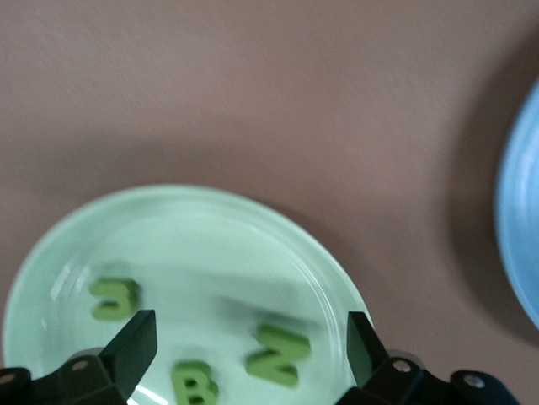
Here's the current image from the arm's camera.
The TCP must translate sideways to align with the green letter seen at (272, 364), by 1 centimetre to the right.
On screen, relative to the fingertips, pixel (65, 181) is higher.
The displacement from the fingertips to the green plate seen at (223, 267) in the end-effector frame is 2 centimetres to the left, 3 centimetres up and 2 centimetres forward.
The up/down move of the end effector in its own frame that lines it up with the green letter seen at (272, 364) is 3 centimetres down.
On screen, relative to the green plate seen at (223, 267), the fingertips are lower.
